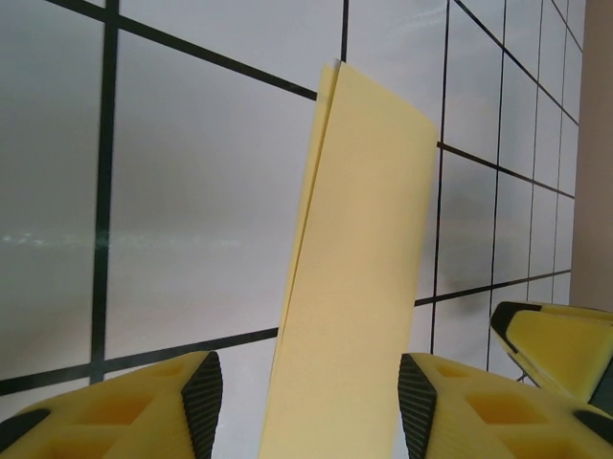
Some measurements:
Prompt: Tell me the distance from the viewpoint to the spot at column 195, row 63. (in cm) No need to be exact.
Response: 12 cm.

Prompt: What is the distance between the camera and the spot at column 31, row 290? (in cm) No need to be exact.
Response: 10 cm.

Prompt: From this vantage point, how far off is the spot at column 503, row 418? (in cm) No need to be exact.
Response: 7 cm.

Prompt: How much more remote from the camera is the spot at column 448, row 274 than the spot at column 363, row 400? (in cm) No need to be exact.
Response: 6 cm.

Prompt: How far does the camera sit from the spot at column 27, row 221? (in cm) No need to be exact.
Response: 9 cm.

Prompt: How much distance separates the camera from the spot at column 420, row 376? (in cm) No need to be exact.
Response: 8 cm.

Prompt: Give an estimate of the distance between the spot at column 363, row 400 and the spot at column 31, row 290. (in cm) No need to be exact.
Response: 16 cm.

